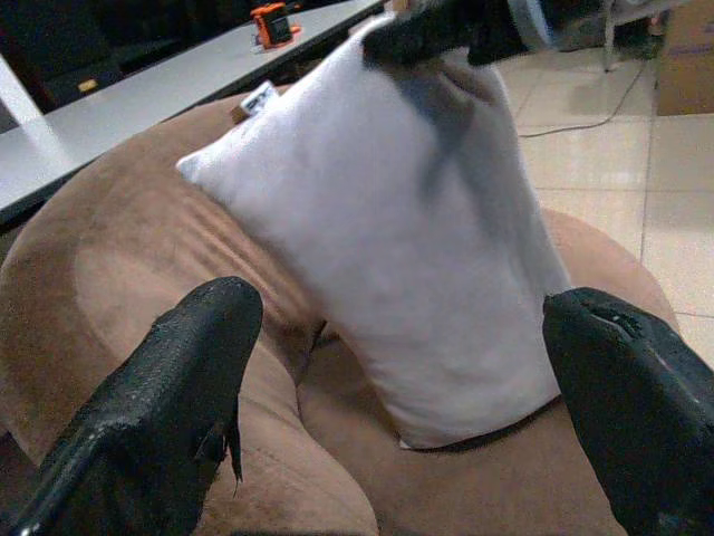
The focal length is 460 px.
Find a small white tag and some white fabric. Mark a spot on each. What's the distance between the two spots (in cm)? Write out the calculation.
Small white tag: pixel (253, 103), depth ≈ 37.1 cm
White fabric: pixel (377, 179), depth ≈ 35.0 cm
Difference across the image ≈ 12.1 cm
Depth difference = 37.1 − 35.0 = 2.1 cm
Straight-line distance = √(difference across the image² + depth difference²) = √(12.1² + 2.1²) = 12.3 cm
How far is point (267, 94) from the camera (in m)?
0.372
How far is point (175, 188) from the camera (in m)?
0.601
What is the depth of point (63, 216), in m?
0.516
